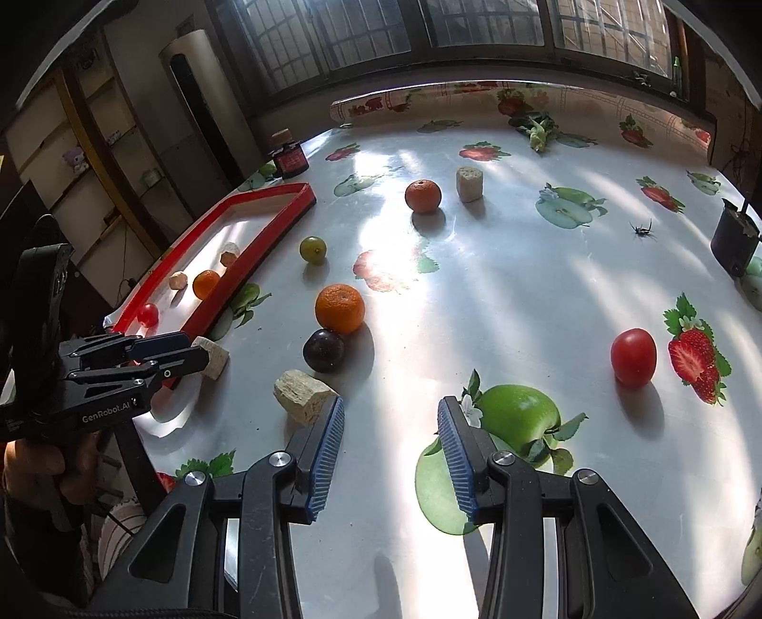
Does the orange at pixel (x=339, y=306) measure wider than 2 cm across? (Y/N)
Y.
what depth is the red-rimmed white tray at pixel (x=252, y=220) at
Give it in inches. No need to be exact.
15 in.
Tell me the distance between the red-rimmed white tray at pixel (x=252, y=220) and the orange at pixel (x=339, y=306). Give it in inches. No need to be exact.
12 in.
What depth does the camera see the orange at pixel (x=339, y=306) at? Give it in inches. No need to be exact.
7 in.
